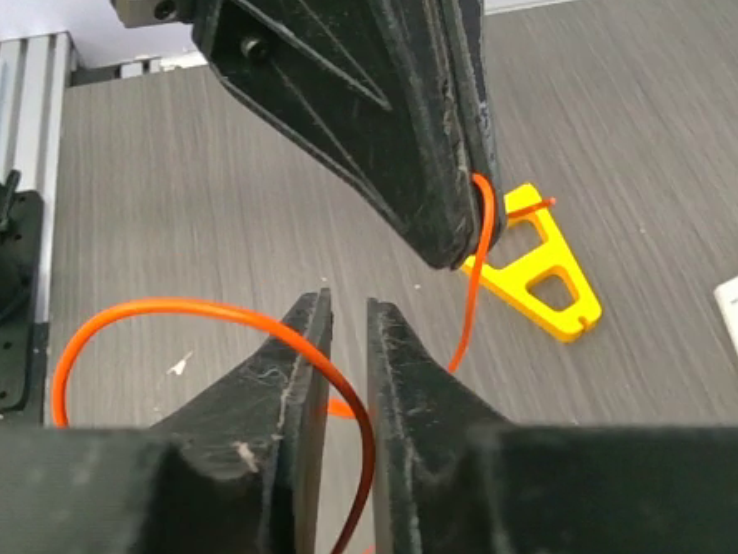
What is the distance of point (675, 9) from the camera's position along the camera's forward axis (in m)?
0.706

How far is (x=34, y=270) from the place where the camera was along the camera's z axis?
568 millimetres

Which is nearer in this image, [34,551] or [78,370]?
[34,551]

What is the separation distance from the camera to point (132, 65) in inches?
28.76

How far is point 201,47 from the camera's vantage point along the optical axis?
0.573ft

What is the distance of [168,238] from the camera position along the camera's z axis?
59.4 centimetres

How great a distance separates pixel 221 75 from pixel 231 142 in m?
0.485

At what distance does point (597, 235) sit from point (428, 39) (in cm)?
46.3

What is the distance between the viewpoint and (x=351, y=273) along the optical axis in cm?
56.9

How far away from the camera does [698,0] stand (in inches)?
28.03

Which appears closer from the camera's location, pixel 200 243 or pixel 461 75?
pixel 461 75

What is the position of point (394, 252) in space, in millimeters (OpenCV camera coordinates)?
(20, -21, 577)

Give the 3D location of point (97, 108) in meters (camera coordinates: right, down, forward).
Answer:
(-0.261, -0.161, 0.675)

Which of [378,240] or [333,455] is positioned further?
[378,240]

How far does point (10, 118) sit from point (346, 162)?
0.611 m

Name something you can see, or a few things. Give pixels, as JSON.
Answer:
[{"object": "orange cable", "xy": [152, 306]}]

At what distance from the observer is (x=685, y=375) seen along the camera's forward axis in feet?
1.685

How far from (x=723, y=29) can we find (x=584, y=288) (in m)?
0.349
